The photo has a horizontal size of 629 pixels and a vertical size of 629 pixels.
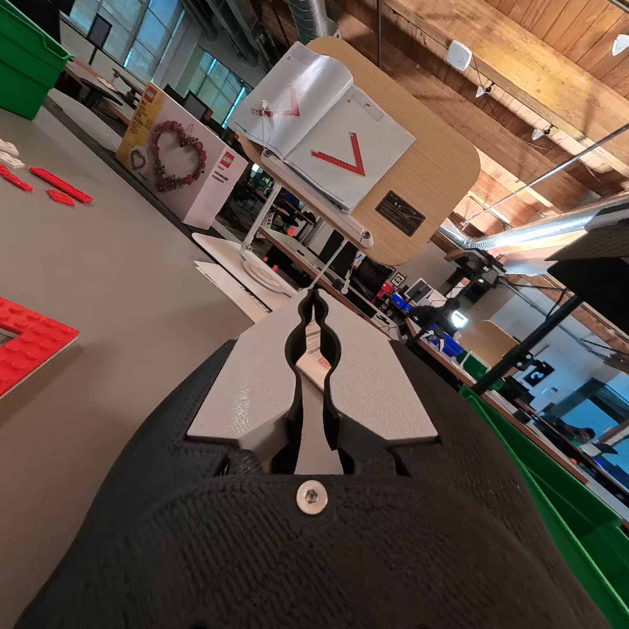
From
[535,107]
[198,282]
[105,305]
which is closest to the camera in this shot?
[105,305]

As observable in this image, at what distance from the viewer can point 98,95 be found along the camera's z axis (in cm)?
183.8

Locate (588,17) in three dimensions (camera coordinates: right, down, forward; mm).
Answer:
(2184, -2364, 2103)

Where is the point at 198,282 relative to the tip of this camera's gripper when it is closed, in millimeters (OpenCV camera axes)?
(-136, -24, 155)

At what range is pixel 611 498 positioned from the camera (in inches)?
71.35

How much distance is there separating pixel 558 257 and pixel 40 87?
74.9cm

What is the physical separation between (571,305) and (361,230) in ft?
1.317

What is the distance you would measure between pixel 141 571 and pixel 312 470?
174mm

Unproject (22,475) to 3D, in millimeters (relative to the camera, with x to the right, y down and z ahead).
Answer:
(-110, 61, 100)

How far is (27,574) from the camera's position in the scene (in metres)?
0.084

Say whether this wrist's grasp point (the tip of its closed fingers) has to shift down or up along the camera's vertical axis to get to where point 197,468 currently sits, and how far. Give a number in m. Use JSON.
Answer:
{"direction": "down", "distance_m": 0.048}

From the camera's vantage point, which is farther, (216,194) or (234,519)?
(216,194)

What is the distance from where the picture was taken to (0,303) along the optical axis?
136mm

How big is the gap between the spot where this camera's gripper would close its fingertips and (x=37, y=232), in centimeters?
22.6

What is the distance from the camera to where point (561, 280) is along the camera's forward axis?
1.432 ft

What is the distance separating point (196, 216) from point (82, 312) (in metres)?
0.318

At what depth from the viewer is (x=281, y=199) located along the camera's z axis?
4.360 m

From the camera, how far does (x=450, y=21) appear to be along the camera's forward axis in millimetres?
2592

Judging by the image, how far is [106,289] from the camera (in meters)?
0.205

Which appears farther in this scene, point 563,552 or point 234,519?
point 563,552

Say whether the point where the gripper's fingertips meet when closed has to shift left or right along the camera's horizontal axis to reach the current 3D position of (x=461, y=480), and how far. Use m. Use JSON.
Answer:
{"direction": "right", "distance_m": 0.032}

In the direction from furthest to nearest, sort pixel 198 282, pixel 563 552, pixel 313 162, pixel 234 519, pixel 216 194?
pixel 216 194, pixel 313 162, pixel 198 282, pixel 563 552, pixel 234 519

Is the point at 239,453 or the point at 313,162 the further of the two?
the point at 313,162

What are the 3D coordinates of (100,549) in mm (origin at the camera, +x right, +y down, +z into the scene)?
(-38, 42, 47)

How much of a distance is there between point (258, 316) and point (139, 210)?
223mm

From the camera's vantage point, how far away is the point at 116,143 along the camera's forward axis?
54.3 centimetres

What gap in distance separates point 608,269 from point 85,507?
648mm
